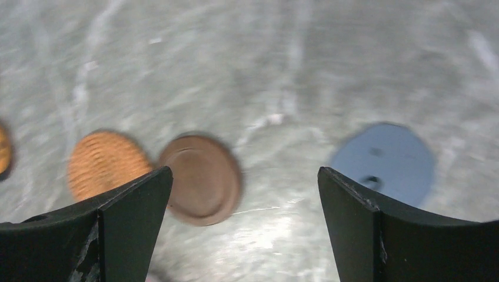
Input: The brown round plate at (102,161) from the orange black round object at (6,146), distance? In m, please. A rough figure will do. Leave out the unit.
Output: 0.13
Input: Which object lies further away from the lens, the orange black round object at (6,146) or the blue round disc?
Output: orange black round object
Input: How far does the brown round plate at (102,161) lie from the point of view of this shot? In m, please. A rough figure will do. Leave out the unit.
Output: 0.26
